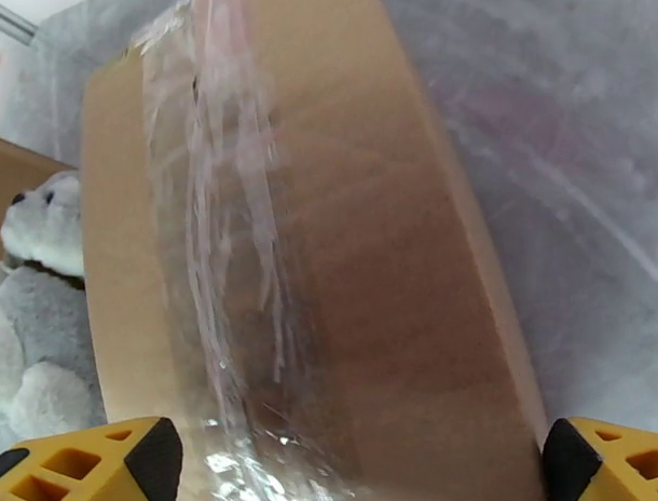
distance camera the spot at 581,138
No need to be exact.
24 cm
How far are the spot at 275,322 and the spot at 581,138 from each other? No need to be exact.
22 cm
So how far away from us is the spot at 275,322 in this picture? No need to be exact.
11 cm
Going by depth from the camera, is the spot at 325,380 the nearer one relative to the spot at 214,81?
yep
How far away from the viewer does the spot at 255,268 sit? No need to be exact.
12 cm
